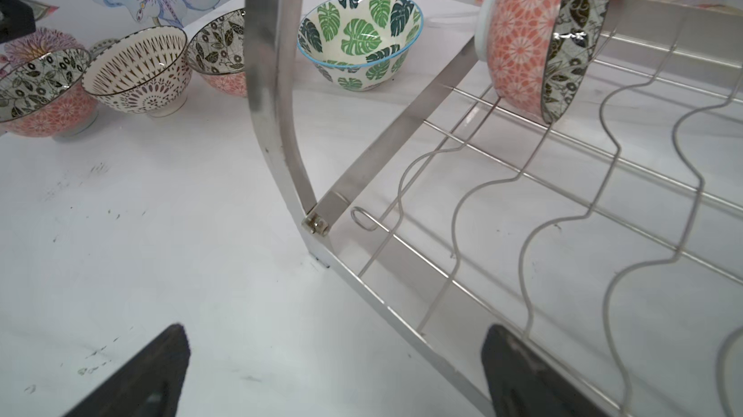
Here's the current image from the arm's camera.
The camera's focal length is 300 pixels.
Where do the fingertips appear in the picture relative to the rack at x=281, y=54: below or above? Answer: below
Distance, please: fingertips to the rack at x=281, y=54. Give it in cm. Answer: 9.1 centimeters
